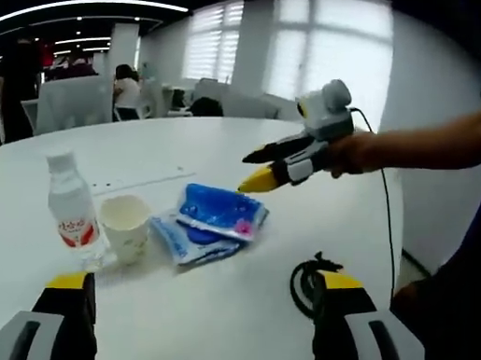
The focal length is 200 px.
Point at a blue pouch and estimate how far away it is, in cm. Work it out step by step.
Location: (230, 214)
Edge pixels: (180, 200), (260, 223)
Size in pixels = √((260 - 180)² + (223 - 200)²) = 83 px
Physical size ≈ 15.2 cm
Depth = focal length × physical size / size in pixels = 200 × 15.2 / 83 = 36.6 cm
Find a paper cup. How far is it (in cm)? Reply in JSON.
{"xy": [123, 214], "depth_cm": 23.6}
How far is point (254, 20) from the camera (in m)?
2.23
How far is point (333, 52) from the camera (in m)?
1.56
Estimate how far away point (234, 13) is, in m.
2.45
